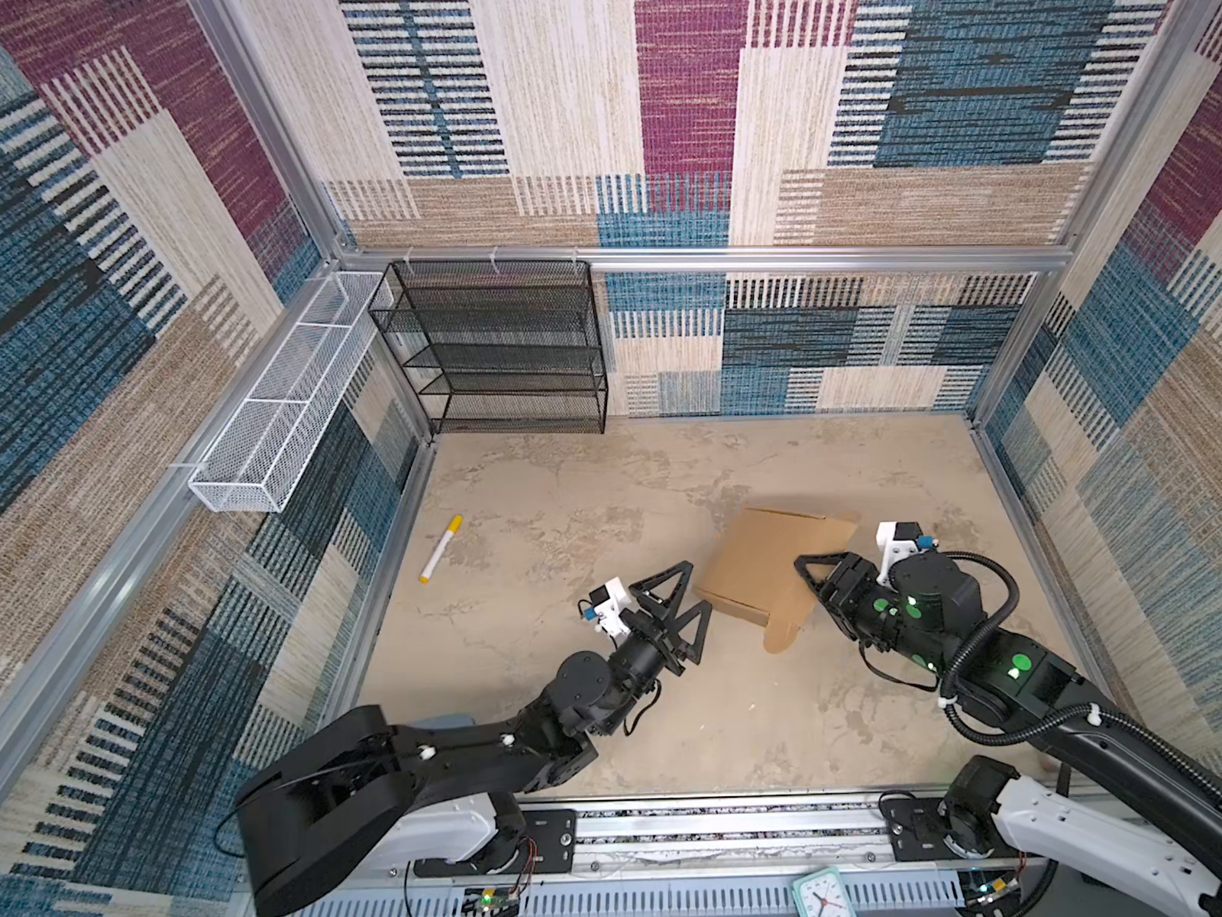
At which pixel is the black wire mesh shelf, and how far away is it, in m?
(490, 345), 1.126 m
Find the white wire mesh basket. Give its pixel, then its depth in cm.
(261, 455), 71.8 cm
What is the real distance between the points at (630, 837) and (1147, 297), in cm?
103.9
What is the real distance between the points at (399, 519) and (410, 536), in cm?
10.3
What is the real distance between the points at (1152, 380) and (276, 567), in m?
1.26
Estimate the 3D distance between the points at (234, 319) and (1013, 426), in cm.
133.0
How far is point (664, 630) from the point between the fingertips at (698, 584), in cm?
10.2
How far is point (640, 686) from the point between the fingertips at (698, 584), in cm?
14.6
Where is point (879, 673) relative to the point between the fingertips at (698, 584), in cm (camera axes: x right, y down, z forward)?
19.1, 7.2, -12.2
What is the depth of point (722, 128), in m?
0.83
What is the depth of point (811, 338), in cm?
114.3
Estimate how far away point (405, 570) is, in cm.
100.2
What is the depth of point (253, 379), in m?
0.74
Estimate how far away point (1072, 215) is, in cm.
94.6
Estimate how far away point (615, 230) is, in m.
0.95
